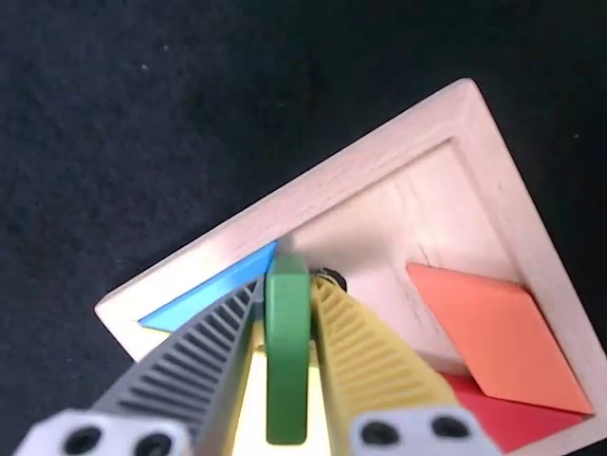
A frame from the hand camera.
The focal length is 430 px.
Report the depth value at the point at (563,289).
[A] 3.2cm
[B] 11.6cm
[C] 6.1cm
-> B
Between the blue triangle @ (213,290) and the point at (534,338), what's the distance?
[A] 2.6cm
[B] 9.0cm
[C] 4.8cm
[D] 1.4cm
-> B
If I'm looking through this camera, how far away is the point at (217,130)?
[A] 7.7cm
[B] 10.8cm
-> B
